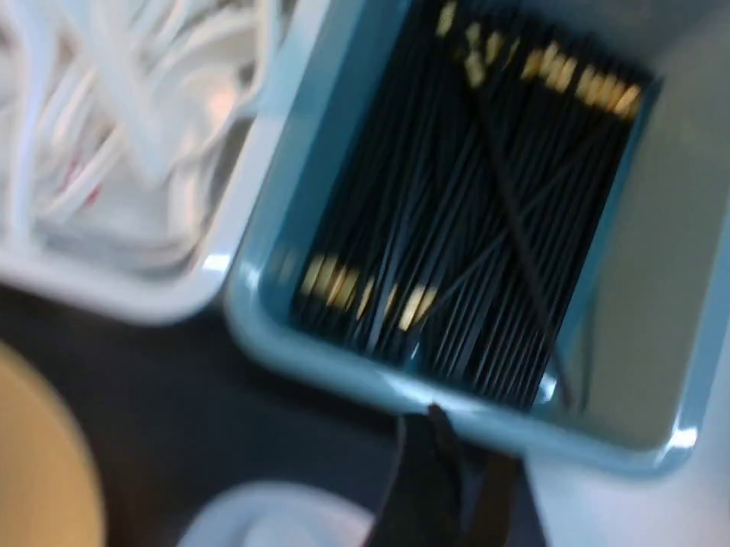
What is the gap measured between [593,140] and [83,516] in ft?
1.161

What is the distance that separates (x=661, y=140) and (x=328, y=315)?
8.75 inches

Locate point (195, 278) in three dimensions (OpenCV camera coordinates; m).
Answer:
(-0.078, 0.002, 0.315)

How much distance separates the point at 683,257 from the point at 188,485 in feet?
0.960

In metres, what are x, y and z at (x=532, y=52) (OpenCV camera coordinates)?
(0.105, -0.138, 0.440)

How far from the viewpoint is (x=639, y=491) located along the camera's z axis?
1.355 feet

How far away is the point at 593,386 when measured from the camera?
39.3 centimetres

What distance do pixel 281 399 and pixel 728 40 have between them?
318 millimetres

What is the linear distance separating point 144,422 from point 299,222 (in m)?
0.145

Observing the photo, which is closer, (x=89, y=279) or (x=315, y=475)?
(x=89, y=279)

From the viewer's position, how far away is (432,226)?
1.359 feet

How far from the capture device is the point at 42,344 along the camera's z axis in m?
0.385

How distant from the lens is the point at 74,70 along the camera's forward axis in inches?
13.18

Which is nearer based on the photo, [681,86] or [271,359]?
[271,359]

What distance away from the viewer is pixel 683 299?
0.352m

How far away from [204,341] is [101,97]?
14.4cm

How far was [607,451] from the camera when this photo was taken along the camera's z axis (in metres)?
0.325

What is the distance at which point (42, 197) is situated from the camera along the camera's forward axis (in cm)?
33.5

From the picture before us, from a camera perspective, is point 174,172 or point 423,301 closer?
point 174,172

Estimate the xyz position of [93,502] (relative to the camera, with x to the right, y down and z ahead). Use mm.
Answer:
(-122, 103, 307)

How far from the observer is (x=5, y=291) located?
1.272 ft
